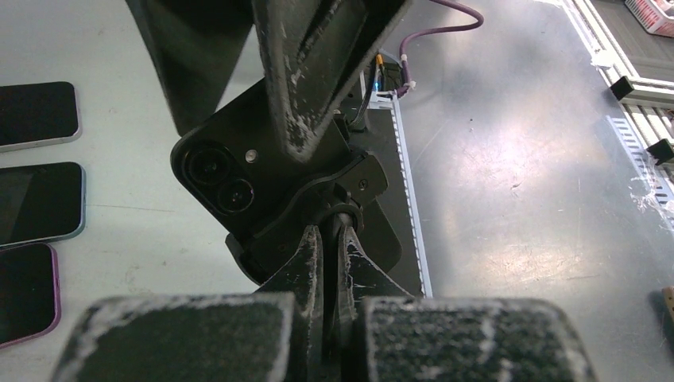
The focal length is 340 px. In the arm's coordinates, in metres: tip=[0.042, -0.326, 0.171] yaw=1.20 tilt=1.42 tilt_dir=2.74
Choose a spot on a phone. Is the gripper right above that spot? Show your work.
Phone: at (29, 268)
Where the gripper would land: (298, 309)
Gap right in the image ≈ -0.204 m
Gap up in the image ≈ 0.020 m
Image right, in the arm's axes = (cos(yaw), sin(yaw)) = (cos(1.20), sin(1.20)) = (0.362, 0.932)
Image up, in the arm's axes = (-sin(yaw), cos(yaw)) = (-0.932, 0.362)
Move = gap right · image right + gap up · image up = -0.204 · (0.362, 0.932) + 0.020 · (-0.932, 0.362) = (-0.092, -0.183) m
New position = tip + move = (0.042, -0.326) + (-0.092, -0.183) = (-0.050, -0.509) m
Distance to move = √((-0.092)² + (-0.183)²) = 0.205 m
Lined up (within 0.02 m)? 0.205 ≥ 0.02, so no
